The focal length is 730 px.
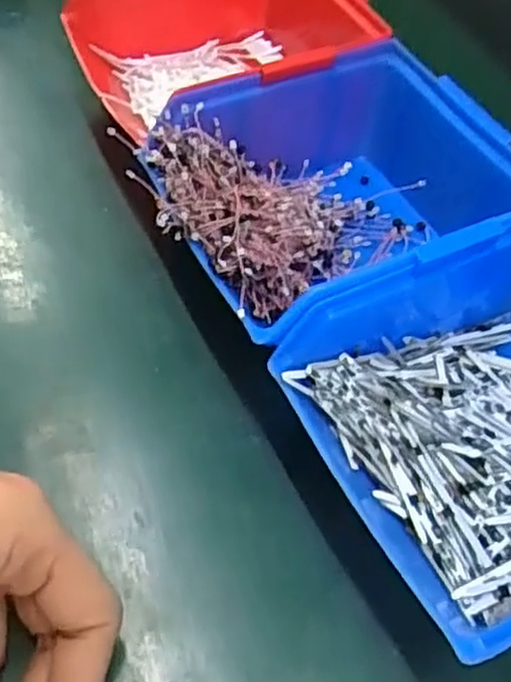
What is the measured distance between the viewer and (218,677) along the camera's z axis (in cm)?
24.4

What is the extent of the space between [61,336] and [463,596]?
7.48 inches

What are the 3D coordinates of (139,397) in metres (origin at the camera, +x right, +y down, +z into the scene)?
(-0.049, 0.024, 0.303)

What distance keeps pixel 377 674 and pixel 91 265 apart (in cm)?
21.0

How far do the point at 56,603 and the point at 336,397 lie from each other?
5.00 inches

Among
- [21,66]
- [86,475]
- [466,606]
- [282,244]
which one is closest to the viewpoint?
[466,606]

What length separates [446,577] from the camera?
258 millimetres

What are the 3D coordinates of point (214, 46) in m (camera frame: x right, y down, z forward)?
(-0.025, -0.175, 0.434)

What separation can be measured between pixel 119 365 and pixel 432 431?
13.1 cm

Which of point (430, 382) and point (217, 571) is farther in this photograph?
point (430, 382)

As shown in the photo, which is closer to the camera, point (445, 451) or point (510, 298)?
point (445, 451)

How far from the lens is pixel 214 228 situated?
11.79 inches

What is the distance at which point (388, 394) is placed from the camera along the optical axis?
28.8 cm

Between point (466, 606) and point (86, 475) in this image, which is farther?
point (86, 475)

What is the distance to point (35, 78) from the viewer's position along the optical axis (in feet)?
1.391

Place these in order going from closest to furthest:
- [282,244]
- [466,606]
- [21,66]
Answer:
[466,606] < [282,244] < [21,66]

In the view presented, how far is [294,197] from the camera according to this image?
319 millimetres

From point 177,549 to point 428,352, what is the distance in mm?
129

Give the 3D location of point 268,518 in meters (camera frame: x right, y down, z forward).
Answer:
(0.005, 0.067, 0.277)

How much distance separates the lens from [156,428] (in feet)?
0.974

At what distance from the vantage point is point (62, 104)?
0.409 metres

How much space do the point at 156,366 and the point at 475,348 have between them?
13.8 cm

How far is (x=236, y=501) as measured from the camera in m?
0.281
